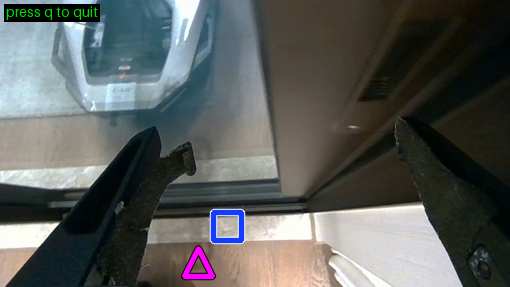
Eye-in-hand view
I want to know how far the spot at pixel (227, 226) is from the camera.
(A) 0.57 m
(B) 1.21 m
B

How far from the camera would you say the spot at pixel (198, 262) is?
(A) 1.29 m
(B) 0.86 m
A

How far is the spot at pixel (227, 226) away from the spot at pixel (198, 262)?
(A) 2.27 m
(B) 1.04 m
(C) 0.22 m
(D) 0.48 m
C

